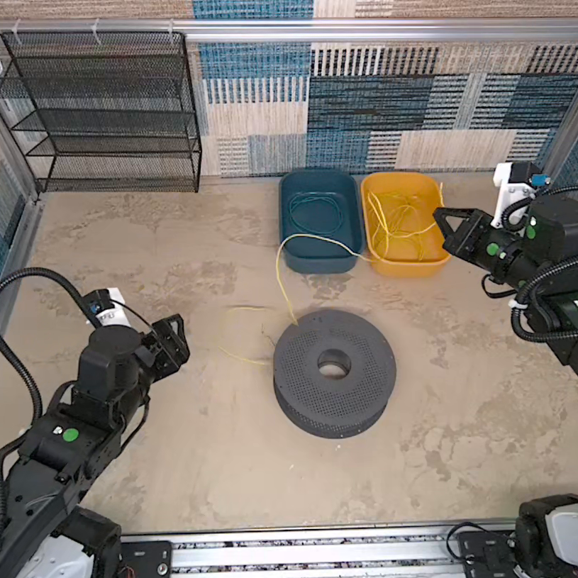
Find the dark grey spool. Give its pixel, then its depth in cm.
(335, 371), 92.6 cm
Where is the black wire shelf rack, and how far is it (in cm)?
(84, 110), 112.2 cm
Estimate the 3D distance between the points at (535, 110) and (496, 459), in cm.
72.7
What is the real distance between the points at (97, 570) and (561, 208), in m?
0.691
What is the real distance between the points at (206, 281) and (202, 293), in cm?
2.4
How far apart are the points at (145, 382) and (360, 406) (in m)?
0.342
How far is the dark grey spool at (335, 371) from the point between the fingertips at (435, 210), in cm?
33.1
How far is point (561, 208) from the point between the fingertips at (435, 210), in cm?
20.7
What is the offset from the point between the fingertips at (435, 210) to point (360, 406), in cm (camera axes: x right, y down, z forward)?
-10.3, 29.9, 4.0
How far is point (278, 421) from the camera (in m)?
0.884
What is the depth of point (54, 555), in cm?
61.1
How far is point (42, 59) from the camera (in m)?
1.024
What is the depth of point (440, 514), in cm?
79.2
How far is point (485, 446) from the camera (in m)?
0.854
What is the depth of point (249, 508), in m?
0.796
